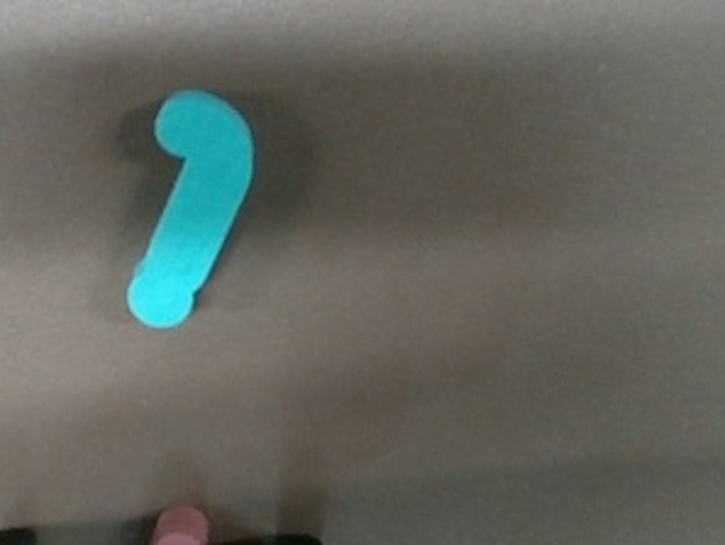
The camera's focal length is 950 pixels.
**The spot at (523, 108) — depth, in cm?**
approximately 13.7 centimetres

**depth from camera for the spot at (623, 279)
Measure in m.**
approximately 0.147 metres

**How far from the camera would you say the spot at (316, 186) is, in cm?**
approximately 13.6 centimetres

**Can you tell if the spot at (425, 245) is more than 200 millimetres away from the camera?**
nope

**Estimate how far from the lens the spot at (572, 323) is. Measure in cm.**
approximately 14.8 centimetres

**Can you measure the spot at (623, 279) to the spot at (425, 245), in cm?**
approximately 3.0 centimetres

